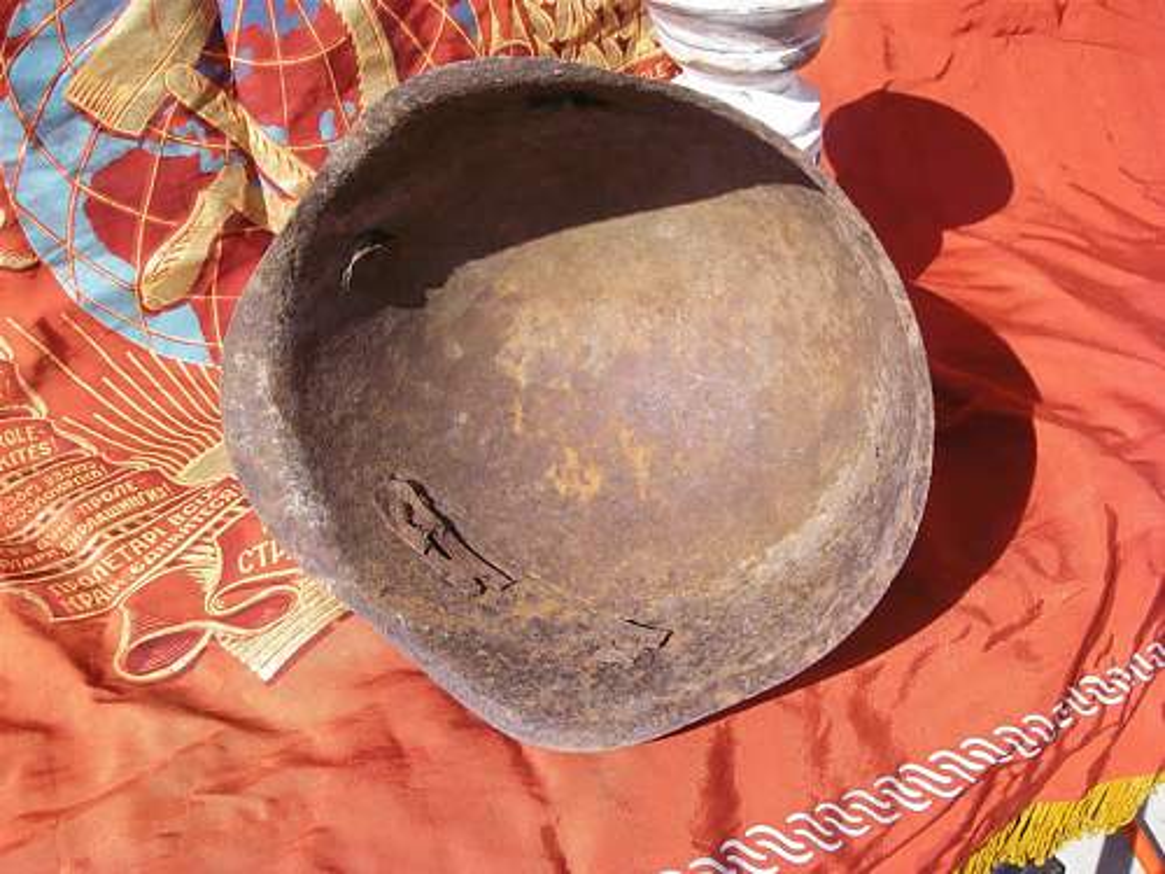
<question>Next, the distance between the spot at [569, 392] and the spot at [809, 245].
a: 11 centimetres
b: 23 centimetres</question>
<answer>a</answer>
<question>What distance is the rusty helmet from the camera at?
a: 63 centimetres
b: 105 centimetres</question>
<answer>a</answer>
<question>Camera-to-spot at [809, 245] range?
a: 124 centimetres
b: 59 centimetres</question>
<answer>b</answer>
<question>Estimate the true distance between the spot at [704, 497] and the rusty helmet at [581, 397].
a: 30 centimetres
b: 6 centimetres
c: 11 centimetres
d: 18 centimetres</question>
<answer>b</answer>
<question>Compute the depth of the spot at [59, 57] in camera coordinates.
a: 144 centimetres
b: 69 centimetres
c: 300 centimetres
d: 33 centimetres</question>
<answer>b</answer>
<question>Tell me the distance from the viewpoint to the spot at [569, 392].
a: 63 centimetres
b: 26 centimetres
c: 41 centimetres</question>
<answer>a</answer>
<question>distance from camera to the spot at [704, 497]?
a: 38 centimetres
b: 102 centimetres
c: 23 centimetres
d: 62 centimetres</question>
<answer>d</answer>
